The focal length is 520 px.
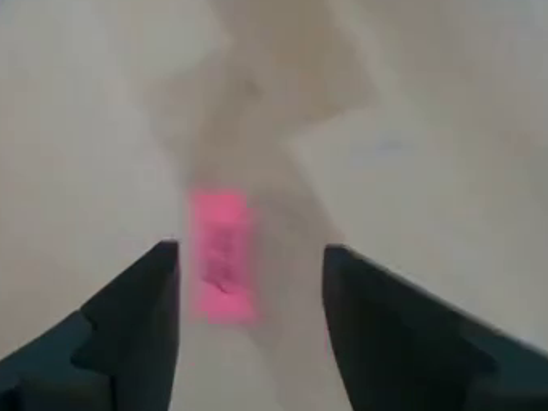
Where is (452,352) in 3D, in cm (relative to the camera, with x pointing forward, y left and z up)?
(7.1, -2.2, -1.9)

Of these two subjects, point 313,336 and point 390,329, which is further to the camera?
point 313,336

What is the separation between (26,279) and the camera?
184mm

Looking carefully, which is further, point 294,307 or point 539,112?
point 539,112

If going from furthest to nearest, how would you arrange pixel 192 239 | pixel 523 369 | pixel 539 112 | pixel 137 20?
1. pixel 539 112
2. pixel 137 20
3. pixel 192 239
4. pixel 523 369

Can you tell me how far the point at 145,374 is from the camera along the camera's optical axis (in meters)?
0.082

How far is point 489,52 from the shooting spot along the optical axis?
252 mm

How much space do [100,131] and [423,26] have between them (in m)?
0.154

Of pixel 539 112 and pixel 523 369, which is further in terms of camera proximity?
pixel 539 112

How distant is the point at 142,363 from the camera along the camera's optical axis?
3.11 inches

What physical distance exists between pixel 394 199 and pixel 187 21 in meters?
0.116

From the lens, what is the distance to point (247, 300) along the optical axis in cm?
19.9

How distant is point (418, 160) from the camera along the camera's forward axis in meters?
0.230

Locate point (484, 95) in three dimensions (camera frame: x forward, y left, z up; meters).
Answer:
(0.245, -0.091, 0.049)

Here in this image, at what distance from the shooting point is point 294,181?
216 millimetres

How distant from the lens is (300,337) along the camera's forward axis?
200mm

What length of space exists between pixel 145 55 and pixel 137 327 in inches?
6.61

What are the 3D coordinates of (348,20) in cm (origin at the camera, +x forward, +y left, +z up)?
(24.2, -3.3, 8.4)

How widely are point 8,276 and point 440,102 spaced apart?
193 millimetres

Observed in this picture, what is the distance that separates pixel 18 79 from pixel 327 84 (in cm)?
13.2

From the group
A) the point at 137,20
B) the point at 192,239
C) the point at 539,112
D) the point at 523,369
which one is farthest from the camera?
the point at 539,112

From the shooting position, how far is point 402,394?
8.0 cm

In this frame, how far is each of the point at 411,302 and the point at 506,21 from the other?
8.50 inches
